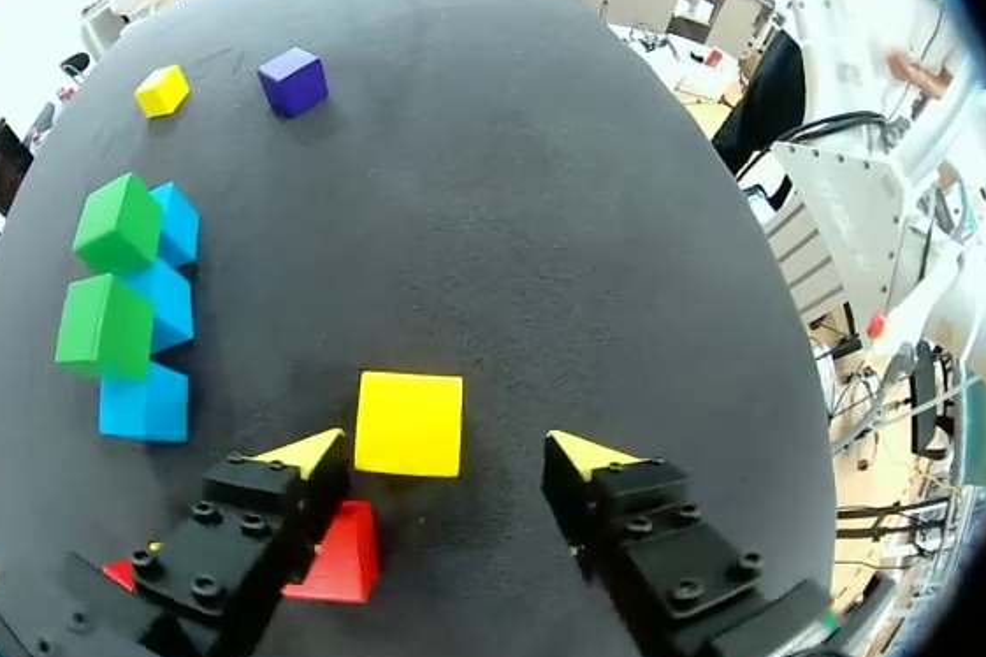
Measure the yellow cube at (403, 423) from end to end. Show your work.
Physical size ~ 3.1 cm
Opposite edges: (358, 421), (460, 427)
Size in pixels = sqrt((460 - 358)**2 + (427 - 421)**2) = 102 px
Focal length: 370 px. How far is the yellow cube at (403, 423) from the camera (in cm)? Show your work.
Distance from the camera = focal length * physical size / size in pixels = 370 * 3.1 / 102 = 11.2 cm
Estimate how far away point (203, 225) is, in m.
0.165
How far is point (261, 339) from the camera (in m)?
0.143
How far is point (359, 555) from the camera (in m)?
0.089
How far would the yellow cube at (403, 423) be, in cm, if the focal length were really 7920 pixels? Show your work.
Distance from the camera = focal length * physical size / size in pixels = 7920 * 3.1 / 102 = 240.7 cm
